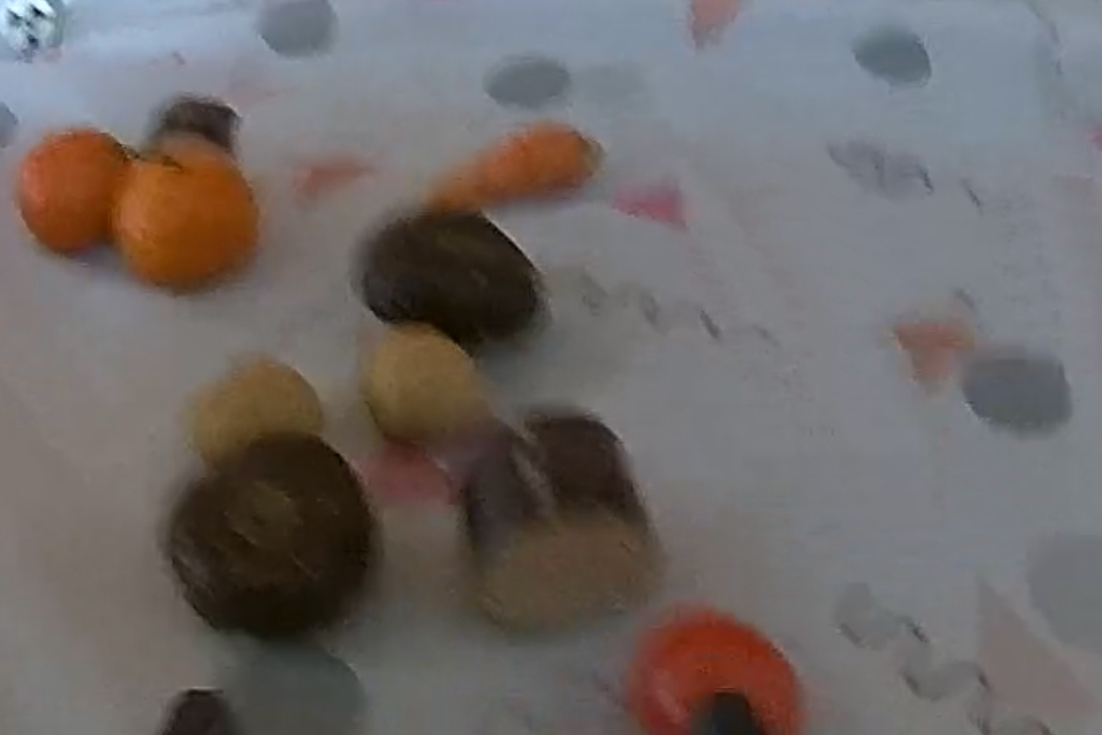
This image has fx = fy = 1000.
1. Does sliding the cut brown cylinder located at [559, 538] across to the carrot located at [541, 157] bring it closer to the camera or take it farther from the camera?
farther
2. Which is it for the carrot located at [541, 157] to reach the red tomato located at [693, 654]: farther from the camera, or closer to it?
closer
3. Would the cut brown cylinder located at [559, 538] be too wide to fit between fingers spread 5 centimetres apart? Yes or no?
no
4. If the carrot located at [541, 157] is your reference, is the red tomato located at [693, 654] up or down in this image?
down
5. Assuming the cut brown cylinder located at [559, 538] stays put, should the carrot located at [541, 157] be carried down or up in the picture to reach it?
down
